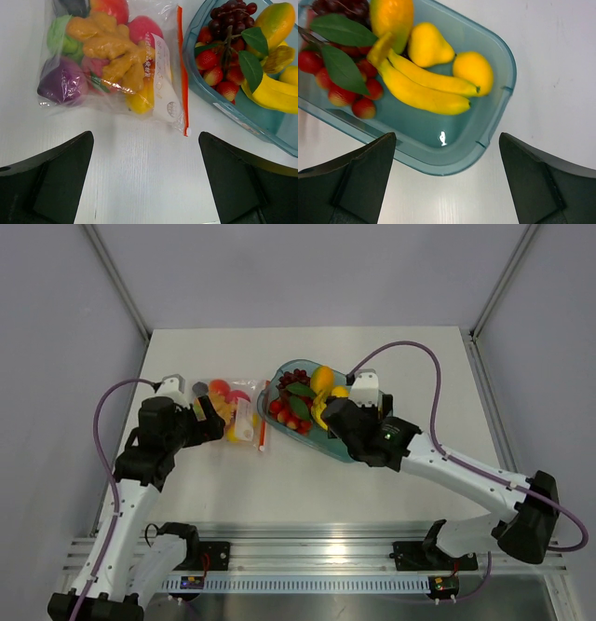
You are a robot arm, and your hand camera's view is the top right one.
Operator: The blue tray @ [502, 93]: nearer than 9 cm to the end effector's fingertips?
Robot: no
